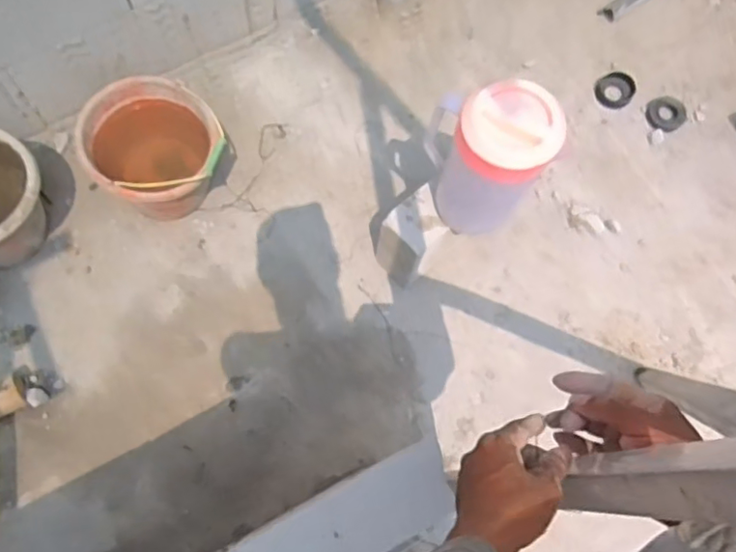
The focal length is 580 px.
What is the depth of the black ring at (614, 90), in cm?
142.0
